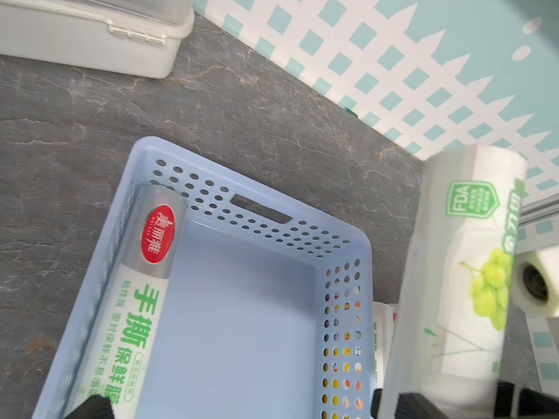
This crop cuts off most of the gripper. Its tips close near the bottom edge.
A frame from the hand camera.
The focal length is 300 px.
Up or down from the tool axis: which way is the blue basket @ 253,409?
Down.
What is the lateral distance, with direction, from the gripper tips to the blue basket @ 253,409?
0.004 m right.
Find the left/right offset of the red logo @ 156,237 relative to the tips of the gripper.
0.079 m left.
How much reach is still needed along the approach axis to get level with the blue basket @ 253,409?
0.129 m.
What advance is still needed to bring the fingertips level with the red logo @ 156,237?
0.166 m.
